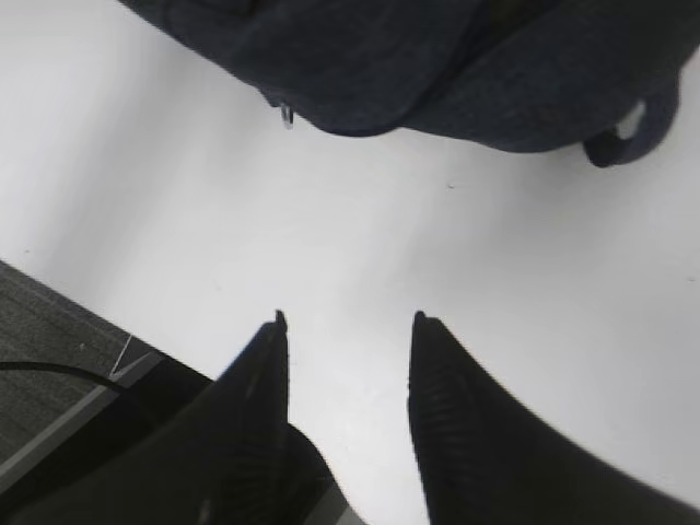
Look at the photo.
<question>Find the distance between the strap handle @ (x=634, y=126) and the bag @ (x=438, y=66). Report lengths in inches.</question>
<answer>I'd say 3.5 in.</answer>
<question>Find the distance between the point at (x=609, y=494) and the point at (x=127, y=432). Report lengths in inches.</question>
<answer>I'd say 25.1 in.</answer>
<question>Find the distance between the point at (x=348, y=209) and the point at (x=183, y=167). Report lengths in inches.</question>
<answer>I'd say 3.8 in.</answer>
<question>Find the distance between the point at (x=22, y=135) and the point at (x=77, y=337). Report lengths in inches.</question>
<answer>I'd say 36.7 in.</answer>
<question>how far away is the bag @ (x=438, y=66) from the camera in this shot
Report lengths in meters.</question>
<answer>0.140 m from the camera.</answer>
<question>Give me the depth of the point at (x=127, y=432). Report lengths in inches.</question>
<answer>The camera is 23.8 in from the point at (x=127, y=432).</answer>
